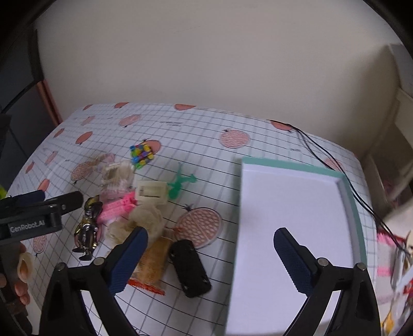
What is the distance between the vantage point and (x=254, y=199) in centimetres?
24.9

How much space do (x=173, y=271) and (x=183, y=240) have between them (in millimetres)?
49

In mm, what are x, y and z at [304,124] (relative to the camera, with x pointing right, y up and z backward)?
(294, 180, -404)

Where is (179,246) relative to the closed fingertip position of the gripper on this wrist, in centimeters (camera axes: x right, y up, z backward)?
(-3.8, -4.3, -5.5)

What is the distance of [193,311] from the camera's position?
15.2 centimetres

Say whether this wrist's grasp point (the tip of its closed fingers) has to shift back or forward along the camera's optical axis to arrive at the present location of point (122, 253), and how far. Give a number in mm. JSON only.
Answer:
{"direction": "back", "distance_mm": 58}

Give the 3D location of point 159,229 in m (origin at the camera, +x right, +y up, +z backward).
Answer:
(-0.060, -0.057, -0.176)

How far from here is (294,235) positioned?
8.21 inches

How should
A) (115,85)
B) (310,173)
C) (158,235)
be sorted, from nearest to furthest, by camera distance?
(158,235), (310,173), (115,85)

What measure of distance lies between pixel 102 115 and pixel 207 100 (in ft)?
1.366

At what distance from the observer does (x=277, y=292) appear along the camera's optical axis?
160 mm

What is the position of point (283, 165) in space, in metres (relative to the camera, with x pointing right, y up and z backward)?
(0.136, 0.030, -0.266)

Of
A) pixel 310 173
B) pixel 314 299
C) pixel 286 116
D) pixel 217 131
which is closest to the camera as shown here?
pixel 314 299

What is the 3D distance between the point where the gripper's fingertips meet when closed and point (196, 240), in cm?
9.7

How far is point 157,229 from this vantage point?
174 millimetres

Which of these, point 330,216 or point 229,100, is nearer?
point 330,216

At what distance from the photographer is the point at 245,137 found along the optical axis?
0.351 m

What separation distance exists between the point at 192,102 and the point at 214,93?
84mm

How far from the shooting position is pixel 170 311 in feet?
0.491

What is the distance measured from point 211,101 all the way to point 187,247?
1.459 ft

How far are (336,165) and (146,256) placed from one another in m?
0.435

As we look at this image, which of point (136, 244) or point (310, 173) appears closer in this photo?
point (136, 244)

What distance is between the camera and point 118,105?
1.665ft

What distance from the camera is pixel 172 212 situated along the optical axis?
240 mm

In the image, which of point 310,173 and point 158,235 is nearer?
point 158,235

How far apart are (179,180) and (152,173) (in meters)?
0.057

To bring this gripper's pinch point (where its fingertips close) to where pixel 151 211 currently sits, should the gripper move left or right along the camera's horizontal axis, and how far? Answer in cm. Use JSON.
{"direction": "left", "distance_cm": 7.4}
